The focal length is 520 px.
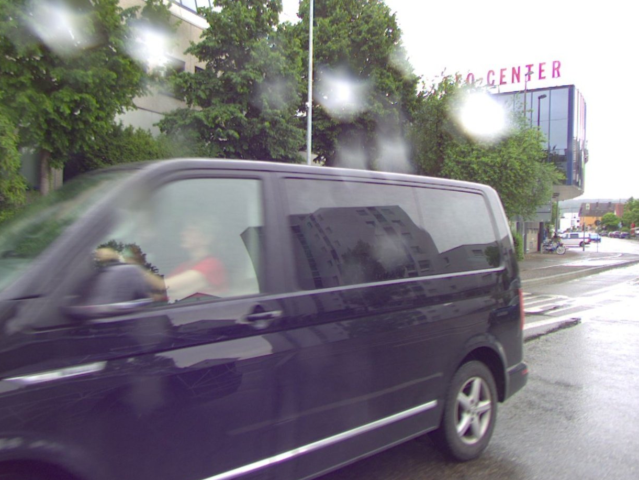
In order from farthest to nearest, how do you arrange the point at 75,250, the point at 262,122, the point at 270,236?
the point at 262,122
the point at 270,236
the point at 75,250

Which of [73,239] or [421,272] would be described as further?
[421,272]

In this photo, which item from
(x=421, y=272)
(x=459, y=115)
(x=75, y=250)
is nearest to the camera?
(x=75, y=250)

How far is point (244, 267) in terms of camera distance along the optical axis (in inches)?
111

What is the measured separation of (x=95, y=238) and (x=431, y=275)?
2129 millimetres

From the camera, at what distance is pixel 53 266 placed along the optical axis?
185 centimetres

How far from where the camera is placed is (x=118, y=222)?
207 cm

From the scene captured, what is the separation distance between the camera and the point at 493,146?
30.3 metres

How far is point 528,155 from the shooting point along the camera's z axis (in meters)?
25.5

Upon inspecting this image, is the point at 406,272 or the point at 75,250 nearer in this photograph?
the point at 75,250

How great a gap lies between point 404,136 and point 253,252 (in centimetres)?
2993

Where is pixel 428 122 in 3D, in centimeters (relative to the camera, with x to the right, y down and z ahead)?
(649, -684, 3206)

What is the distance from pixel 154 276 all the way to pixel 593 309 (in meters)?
10.7

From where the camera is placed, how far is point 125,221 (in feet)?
7.00

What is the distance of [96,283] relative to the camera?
3.50 m

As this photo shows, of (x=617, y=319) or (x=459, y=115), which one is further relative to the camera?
(x=459, y=115)

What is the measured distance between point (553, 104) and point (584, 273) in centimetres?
2077

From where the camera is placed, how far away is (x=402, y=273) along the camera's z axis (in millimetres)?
3181

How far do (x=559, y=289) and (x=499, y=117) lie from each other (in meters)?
14.2

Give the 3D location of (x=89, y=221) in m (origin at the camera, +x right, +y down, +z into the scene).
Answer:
(-0.93, -0.07, 2.01)

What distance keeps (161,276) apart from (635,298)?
13515mm

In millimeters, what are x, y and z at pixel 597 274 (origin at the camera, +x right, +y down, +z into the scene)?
(11106, 1312, 22148)

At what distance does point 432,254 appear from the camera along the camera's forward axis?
3.46m
